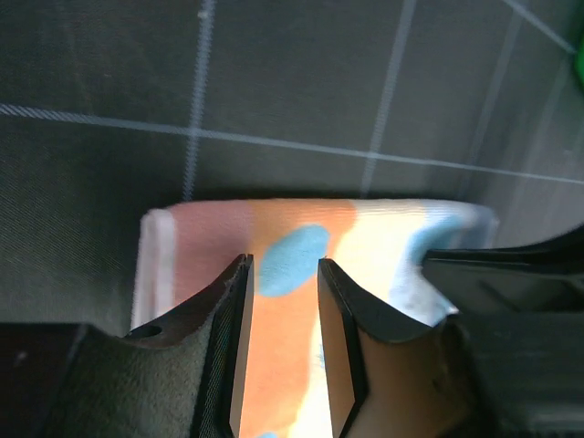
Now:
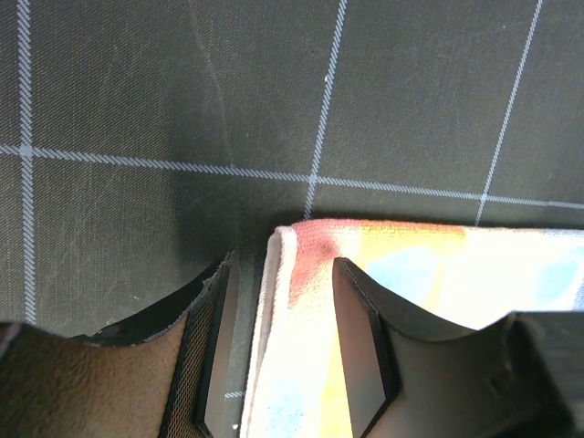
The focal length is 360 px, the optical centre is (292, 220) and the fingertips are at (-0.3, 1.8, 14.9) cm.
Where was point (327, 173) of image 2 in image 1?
[210, 126]
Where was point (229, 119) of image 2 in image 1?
[81, 53]
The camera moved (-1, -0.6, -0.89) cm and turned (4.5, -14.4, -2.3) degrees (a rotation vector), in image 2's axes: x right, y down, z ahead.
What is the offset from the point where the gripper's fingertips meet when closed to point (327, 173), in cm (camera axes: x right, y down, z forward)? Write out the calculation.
Match in image 1: (210, 126)
Lens distortion: small
Corrected for the turn = (210, 126) rotated by (-4.5, 14.4, 2.3) degrees = (306, 156)
Disparity in x = 306 - 327 = -21 px
Pixels from centre = 306 - 292 = 14 px
Depth = (focal length * move right - pixels from centre * move ahead) / disparity = (360 * (-1) - 14 * (-0.89)) / (-21) = (-360 - (-12.46)) / (-21) = -347.54 / (-21) = 16.5 cm
Right of the camera = (x - centre x) * depth / focal length = (327 - 292) * 16.5 / 360 = 1.6 cm
Down from the camera = (y - centre y) * depth / focal length = (173 - 220) * 16.5 / 360 = -2.2 cm
From the fingertips = (right, down, depth) - fingertips = (1.6, -2.2, 16.5) - (-0.3, 1.8, 14.9) = (1.9, -4.0, 1.6) cm
Would the fingertips close on that exact spot? no
